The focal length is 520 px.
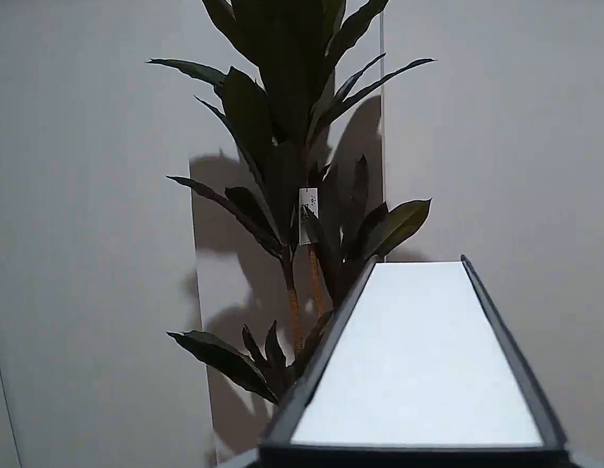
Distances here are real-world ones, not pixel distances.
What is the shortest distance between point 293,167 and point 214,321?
53.8cm

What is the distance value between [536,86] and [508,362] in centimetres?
151.8

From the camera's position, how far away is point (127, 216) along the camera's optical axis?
1.625m

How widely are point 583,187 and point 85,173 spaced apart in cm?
147.6

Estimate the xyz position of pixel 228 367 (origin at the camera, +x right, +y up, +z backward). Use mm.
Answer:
(-171, -289, -1159)

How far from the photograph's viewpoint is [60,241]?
1.672 metres

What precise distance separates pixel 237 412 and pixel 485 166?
99.8 cm

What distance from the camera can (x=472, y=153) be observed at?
1.459 metres

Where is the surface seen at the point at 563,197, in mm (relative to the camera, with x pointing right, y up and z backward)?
(758, 124, -1418)

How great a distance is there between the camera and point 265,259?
1382mm

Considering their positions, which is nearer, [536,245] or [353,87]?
[353,87]

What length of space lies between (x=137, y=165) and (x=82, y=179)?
0.598 feet

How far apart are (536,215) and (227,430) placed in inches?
43.14

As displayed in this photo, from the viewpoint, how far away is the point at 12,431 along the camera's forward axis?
1784 mm

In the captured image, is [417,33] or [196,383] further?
[196,383]

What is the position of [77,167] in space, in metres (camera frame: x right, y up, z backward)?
(-0.671, 0.202, -1.638)

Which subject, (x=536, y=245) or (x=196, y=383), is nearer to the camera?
(x=536, y=245)

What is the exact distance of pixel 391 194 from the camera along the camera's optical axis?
151.3 cm

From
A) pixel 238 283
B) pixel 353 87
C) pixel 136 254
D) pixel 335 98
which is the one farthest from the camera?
pixel 136 254

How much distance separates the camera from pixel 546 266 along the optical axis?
144.6 cm

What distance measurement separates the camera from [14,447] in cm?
178.1

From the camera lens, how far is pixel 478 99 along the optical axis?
144.2 centimetres

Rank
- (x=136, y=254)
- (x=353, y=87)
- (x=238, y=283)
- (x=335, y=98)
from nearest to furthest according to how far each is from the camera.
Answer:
(x=335, y=98) → (x=353, y=87) → (x=238, y=283) → (x=136, y=254)
